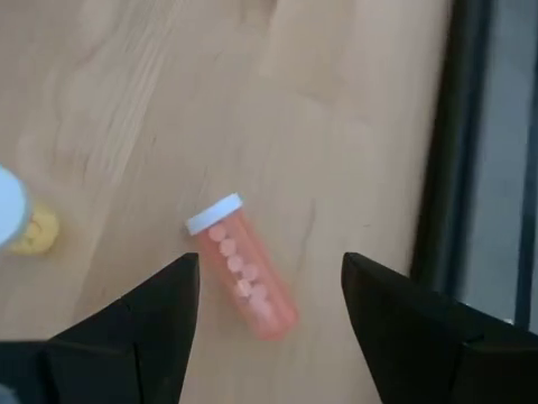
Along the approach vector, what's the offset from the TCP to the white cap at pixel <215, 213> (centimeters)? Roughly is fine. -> Something like 5 centimeters.
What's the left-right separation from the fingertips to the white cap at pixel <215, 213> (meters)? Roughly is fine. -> It comes to 0.02 meters to the left.
